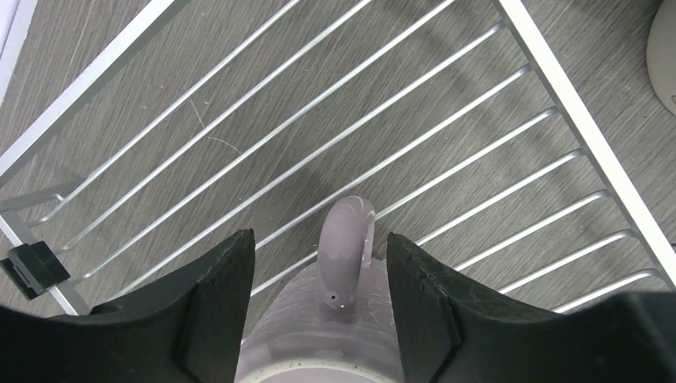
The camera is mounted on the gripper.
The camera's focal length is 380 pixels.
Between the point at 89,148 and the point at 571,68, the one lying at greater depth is the point at 89,148.
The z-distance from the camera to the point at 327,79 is 0.241m.
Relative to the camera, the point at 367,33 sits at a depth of 0.231m.
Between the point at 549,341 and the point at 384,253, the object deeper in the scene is the point at 384,253.
